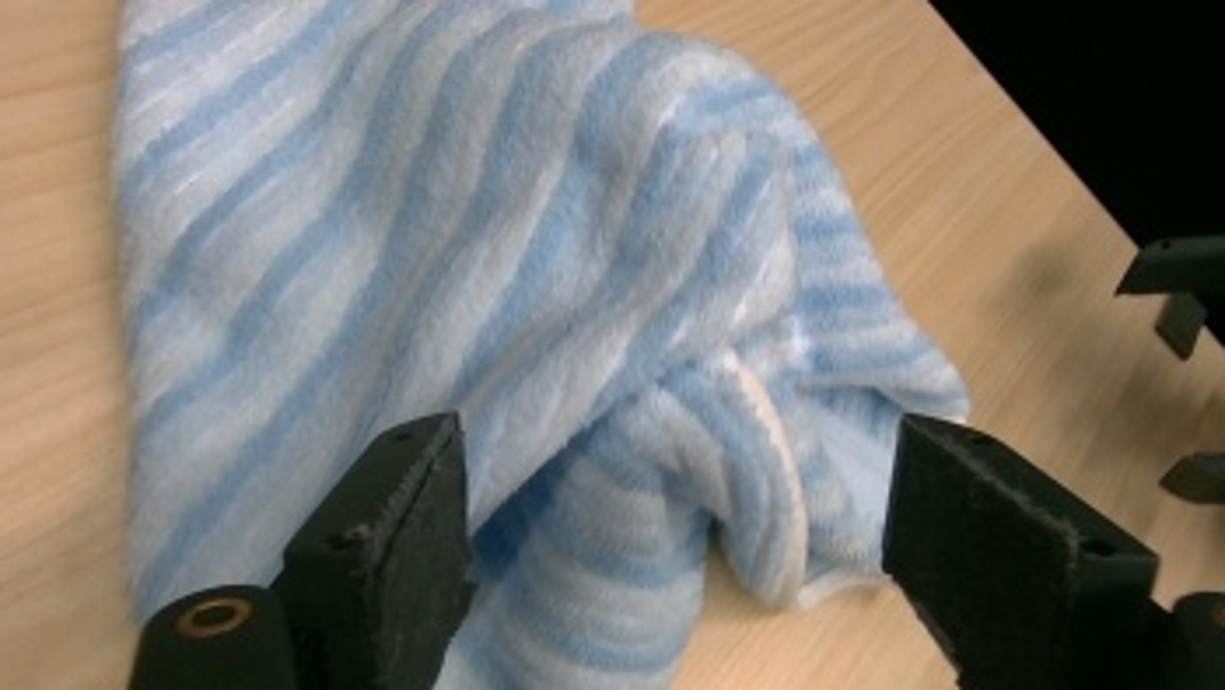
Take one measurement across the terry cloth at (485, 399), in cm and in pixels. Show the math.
True size ≈ 21.9 cm
Edges: (134, 399), (964, 399)
Size in the image = 964 - 134 = 830 px
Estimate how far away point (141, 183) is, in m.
0.159
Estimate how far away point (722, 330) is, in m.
0.136
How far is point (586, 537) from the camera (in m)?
0.140
